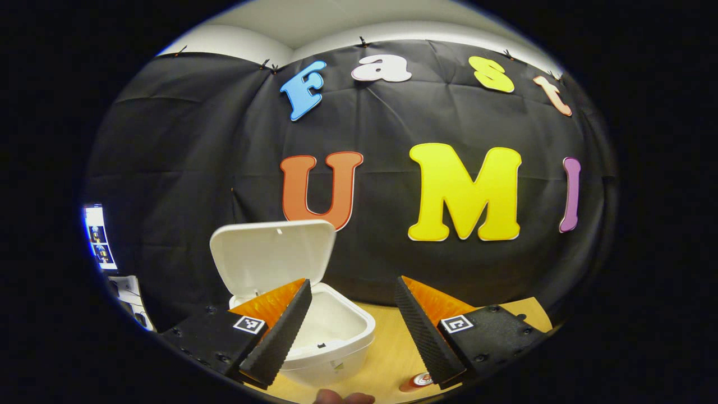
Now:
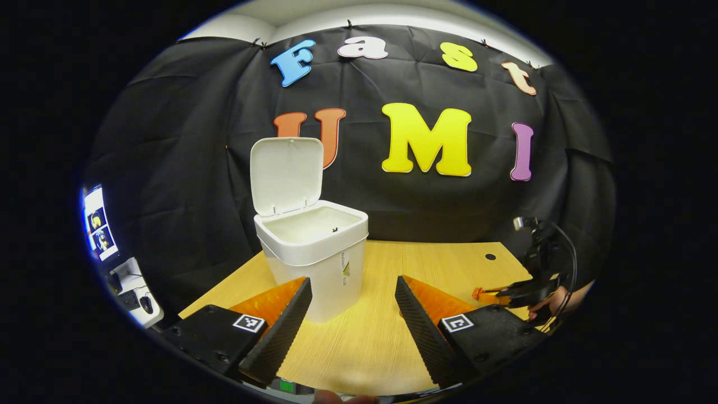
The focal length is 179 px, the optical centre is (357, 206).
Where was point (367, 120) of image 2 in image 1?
[390, 169]
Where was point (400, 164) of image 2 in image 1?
[433, 231]
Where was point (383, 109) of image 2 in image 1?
[412, 152]
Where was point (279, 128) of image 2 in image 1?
[286, 174]
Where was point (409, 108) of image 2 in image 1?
[445, 150]
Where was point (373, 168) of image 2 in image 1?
[397, 234]
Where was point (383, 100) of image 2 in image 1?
[411, 140]
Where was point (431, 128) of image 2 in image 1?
[473, 178]
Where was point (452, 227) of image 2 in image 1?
[487, 299]
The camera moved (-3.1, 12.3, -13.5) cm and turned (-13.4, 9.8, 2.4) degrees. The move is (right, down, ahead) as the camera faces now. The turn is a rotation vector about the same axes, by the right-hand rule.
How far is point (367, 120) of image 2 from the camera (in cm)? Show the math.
Match in image 1: (390, 169)
Lens distortion: too large to triangulate
Depth by eye ≈ 58.7 cm
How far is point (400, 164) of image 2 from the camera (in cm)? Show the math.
Match in image 1: (433, 231)
Lens distortion: too large to triangulate
Depth by eye ≈ 61.0 cm
